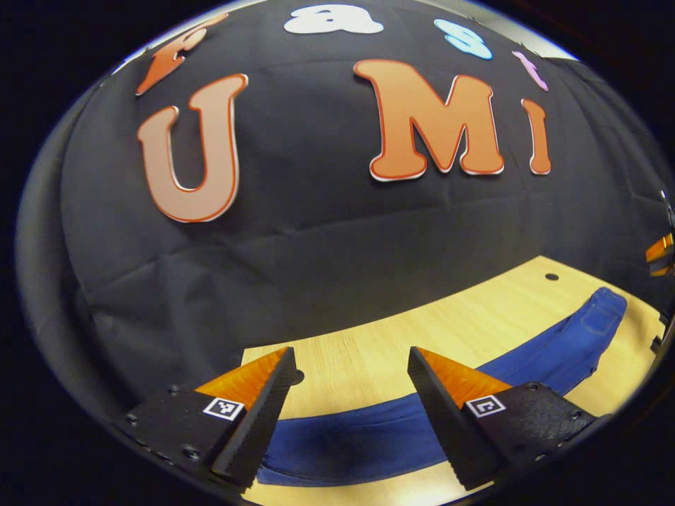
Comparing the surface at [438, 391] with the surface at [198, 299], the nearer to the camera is the surface at [438, 391].
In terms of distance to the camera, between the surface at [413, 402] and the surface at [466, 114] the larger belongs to the surface at [466, 114].
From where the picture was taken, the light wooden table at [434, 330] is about 48.1 centimeters away.
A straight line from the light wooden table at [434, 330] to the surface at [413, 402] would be 23.6 centimeters long.
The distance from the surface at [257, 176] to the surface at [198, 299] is 38.9 centimeters.
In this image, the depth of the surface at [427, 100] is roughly 39.2 centimeters.
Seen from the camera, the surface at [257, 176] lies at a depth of 45.6 centimeters.
